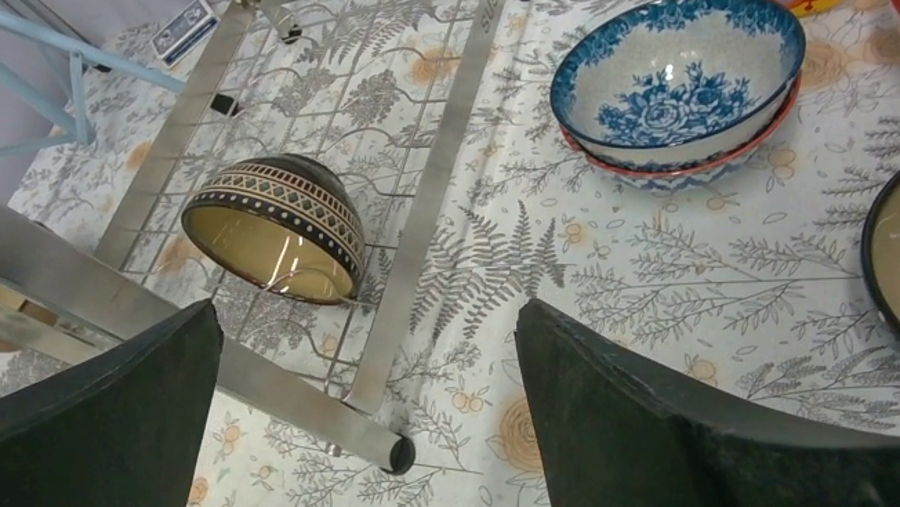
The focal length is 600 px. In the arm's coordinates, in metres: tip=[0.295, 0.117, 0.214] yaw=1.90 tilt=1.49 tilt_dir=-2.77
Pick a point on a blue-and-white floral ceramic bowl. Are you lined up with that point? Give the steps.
Blue-and-white floral ceramic bowl: at (671, 83)
Spot straight below the gripper: (573, 479)
Error right in the picture ≈ 0.104 m
Error up in the picture ≈ 0.206 m
Picture right, in the arm's axes = (cos(yaw), sin(yaw)) = (cos(1.90), sin(1.90)) = (-0.323, 0.946)
Picture up, in the arm's axes = (-sin(yaw), cos(yaw)) = (-0.946, -0.323)
Move = error right × picture right + error up × picture up = 0.104 × (-0.323, 0.946) + 0.206 × (-0.946, -0.323) = (-0.228, 0.032) m
Target = tip + move = (0.295, 0.117) + (-0.228, 0.032) = (0.067, 0.149) m
Length of the move = √((-0.228)² + 0.032²) = 0.230 m
Lined up (within 0.02 m)? 0.230 ≥ 0.02, so no
